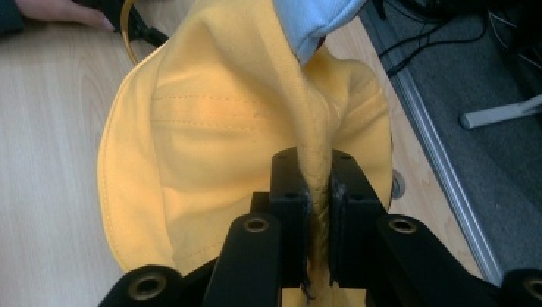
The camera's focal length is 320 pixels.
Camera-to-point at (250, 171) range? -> About 13.4 centimeters from the camera.
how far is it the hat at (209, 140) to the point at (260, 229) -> Straight line: 7.4 centimeters.
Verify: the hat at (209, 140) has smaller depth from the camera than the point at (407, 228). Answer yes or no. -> No.
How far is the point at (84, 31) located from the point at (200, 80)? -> Approximately 42.0 centimeters.
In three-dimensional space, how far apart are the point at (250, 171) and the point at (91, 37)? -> Best guess: 44.1 centimeters.
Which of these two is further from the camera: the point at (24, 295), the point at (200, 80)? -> That's the point at (24, 295).
